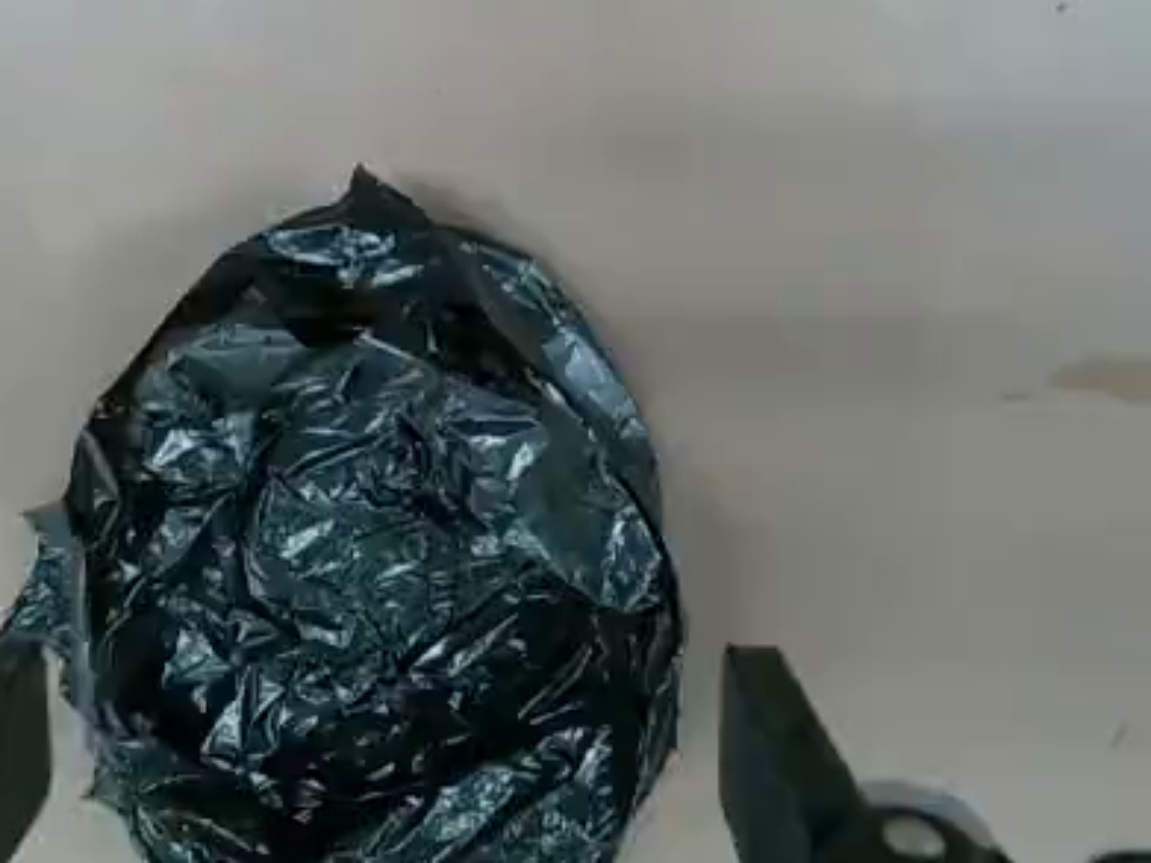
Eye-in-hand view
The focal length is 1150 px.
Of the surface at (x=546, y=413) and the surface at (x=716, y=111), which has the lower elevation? the surface at (x=716, y=111)
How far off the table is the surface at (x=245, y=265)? 9.1 centimetres
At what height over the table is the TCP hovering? 41.2 centimetres
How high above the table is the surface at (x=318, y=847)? 5.1 centimetres
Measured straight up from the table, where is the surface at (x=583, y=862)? 7.5 centimetres
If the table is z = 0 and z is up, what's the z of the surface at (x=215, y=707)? 1.9 centimetres
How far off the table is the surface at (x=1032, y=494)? 0.0 centimetres
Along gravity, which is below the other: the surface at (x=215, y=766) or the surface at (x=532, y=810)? the surface at (x=215, y=766)
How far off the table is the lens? 55.3 centimetres
